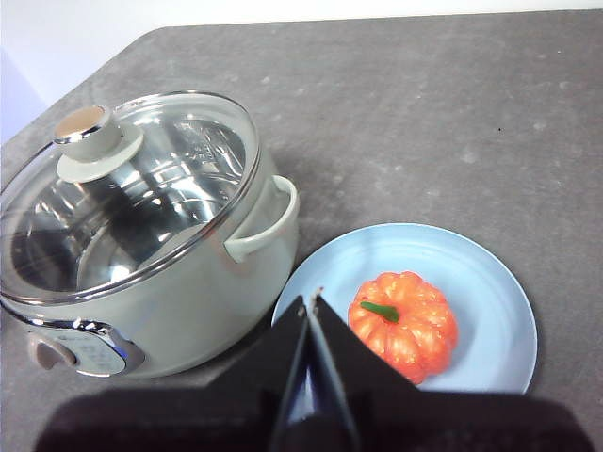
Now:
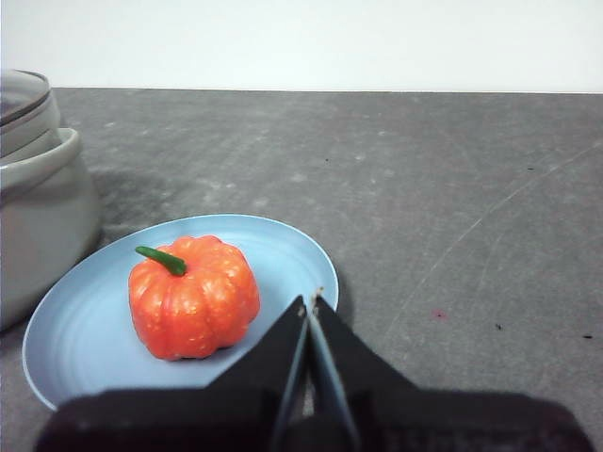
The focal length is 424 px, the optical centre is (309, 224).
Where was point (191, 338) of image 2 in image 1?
[407, 375]
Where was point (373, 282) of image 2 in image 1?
[565, 306]
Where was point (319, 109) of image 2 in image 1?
[484, 46]
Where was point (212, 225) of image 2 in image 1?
[394, 232]
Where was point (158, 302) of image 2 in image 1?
[381, 348]
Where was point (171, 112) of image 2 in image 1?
[320, 59]
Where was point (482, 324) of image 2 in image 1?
out of view
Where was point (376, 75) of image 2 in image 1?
out of view
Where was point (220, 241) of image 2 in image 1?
[420, 280]
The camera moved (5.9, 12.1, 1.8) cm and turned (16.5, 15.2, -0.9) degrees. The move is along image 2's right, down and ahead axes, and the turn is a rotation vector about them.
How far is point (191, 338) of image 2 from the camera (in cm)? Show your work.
In image 1: (407, 375)
Lens distortion: small
Corrected for the turn = (407, 375) rotated by (-16.5, -15.2, 0.9) degrees = (295, 528)
Parallax in y = 528 − 338 = 190 px
Pixels from centre = 528 − 224 = 304 px
Depth = (focal length × move down − pixels from centre × move ahead) ÷ parallax = (424 × 12.1 − 304 × 1.8) ÷ 190 = (5130.4 − 547.2) ÷ 190 = 4583.2 ÷ 190 = 24.1 cm
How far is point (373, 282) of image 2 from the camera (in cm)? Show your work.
In image 1: (565, 306)
Lens distortion: small
Corrected for the turn = (565, 306) rotated by (-16.5, -15.2, 0.9) degrees = (444, 429)
Parallax in y = 429 − 282 = 147 px
Pixels from centre = 429 − 224 = 205 px
Depth = (focal length × move down − pixels from centre × move ahead) ÷ parallax = (424 × 12.1 − 205 × 1.8) ÷ 147 = (5130.4 − 369) ÷ 147 = 4761.4 ÷ 147 = 32.4 cm
